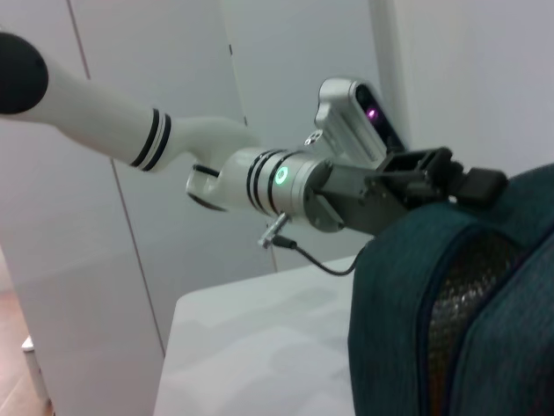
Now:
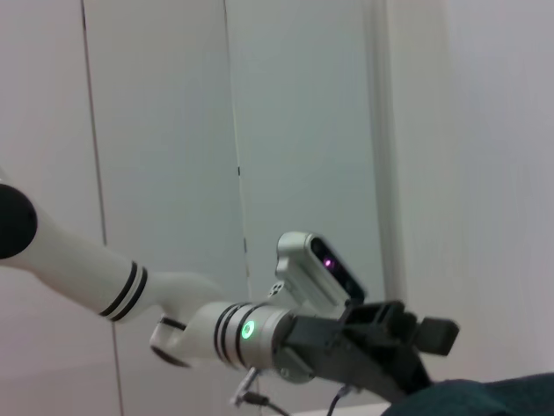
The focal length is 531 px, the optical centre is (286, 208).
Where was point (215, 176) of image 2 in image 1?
[207, 52]
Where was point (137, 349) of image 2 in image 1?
[159, 235]
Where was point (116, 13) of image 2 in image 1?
out of view
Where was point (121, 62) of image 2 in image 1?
out of view
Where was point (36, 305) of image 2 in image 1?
[53, 204]
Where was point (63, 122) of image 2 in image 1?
[41, 13]
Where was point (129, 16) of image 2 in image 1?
out of view
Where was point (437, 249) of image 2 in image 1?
[443, 96]
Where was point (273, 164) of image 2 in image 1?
[266, 31]
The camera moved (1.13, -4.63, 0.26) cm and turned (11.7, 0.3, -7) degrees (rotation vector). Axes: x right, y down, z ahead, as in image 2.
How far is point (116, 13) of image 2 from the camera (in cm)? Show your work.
Same point in image 1: out of view, so can't triangulate
Depth ≈ 132.2 cm
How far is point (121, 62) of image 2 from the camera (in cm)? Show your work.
Same point in image 1: out of view, so can't triangulate
Depth ≈ 132.4 cm
